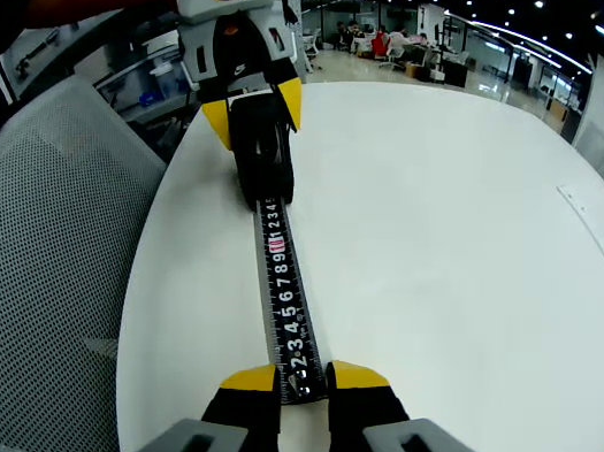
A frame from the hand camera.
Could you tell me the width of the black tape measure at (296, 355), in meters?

approximately 0.024m

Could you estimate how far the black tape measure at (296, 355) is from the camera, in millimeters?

approximately 116mm

